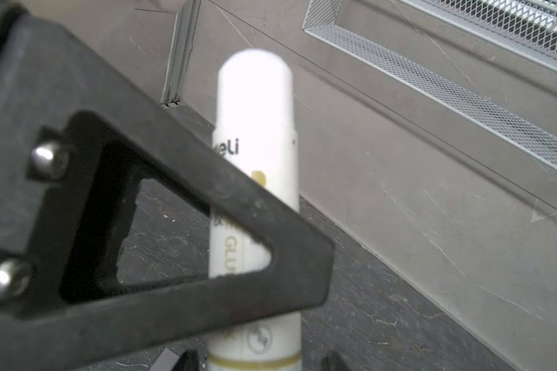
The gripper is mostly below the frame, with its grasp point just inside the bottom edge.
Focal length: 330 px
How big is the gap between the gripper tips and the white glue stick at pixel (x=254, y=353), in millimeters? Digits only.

22

